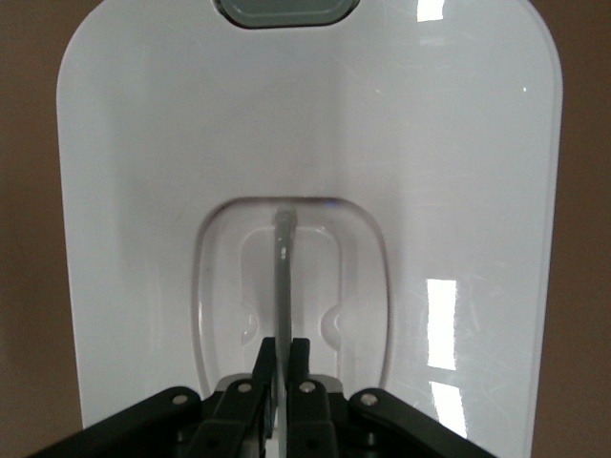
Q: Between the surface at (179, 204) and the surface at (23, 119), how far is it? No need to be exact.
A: about 26 cm
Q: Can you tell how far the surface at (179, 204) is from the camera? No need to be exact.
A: about 18 cm
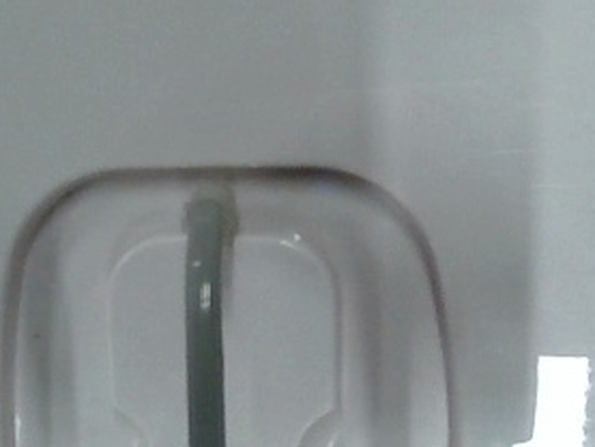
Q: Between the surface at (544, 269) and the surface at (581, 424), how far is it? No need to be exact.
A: about 3 cm
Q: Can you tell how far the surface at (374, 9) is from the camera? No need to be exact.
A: about 16 cm
